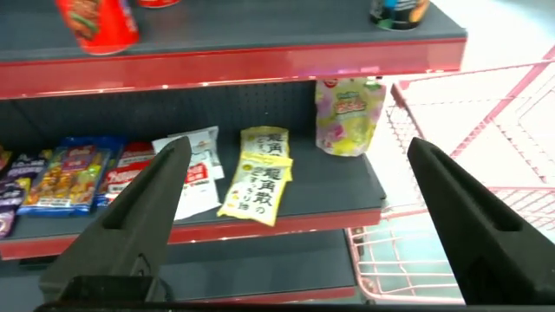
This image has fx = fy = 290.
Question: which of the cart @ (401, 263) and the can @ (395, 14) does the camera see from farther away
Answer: cart

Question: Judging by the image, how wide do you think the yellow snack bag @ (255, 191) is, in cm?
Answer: 12

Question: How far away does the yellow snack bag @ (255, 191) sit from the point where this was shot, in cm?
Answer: 66

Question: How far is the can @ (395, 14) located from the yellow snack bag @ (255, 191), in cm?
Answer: 45

